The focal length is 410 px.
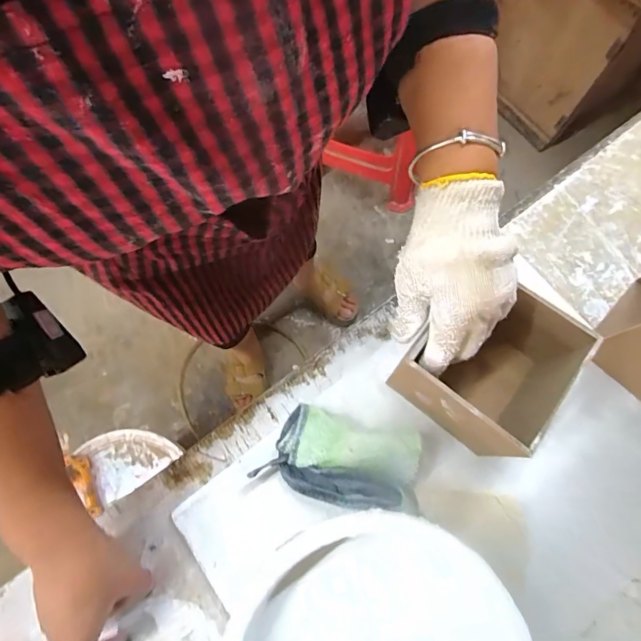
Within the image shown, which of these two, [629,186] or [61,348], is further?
[629,186]

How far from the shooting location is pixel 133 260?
0.44 m

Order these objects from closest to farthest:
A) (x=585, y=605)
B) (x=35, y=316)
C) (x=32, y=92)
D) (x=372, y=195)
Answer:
1. (x=32, y=92)
2. (x=35, y=316)
3. (x=585, y=605)
4. (x=372, y=195)

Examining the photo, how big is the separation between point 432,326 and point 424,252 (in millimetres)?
54

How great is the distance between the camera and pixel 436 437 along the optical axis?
40.3 cm

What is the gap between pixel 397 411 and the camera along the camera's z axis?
41.1 centimetres

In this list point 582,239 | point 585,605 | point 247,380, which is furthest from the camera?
point 247,380

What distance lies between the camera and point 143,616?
14.54 inches

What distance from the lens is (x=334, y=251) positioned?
1239mm

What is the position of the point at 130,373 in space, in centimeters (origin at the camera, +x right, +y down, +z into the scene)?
(-53.1, 14.8, 114.5)

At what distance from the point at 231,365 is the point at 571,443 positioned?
83.2cm

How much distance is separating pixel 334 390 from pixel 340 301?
27.72 inches

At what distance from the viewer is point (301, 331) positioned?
1.16 metres

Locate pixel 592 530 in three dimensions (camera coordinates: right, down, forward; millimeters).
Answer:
(258, 199, 388)

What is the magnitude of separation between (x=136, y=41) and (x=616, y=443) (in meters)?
0.49

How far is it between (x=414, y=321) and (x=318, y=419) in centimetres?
13.1

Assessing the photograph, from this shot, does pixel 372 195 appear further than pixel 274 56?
Yes

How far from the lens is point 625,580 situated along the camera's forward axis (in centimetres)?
37.8

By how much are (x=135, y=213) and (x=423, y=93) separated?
0.673 ft

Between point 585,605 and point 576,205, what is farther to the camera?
point 576,205

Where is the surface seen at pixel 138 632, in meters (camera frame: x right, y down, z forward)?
(-0.162, 0.279, 0.366)

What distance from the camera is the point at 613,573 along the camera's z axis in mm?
380

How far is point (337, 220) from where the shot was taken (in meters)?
1.25
